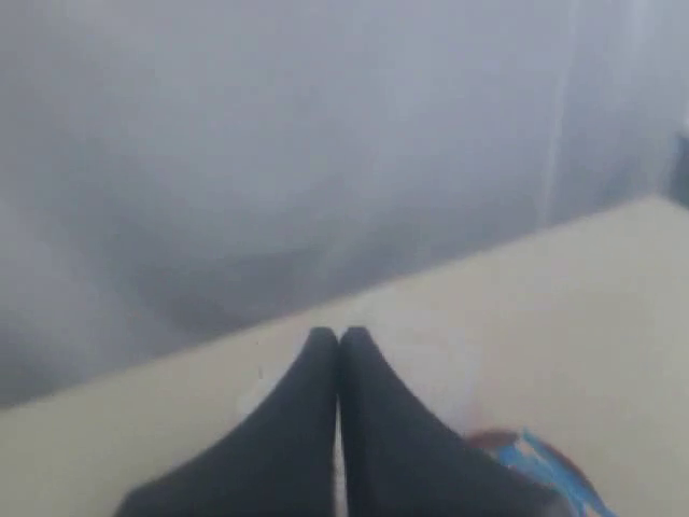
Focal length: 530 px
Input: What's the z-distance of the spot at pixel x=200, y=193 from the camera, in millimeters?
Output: 672
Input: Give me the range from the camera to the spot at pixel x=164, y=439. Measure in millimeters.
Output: 571
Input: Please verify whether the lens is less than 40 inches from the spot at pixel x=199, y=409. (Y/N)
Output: Y
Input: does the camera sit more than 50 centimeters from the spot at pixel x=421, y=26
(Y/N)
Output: Y
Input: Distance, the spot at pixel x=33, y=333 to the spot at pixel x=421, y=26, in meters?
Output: 0.629
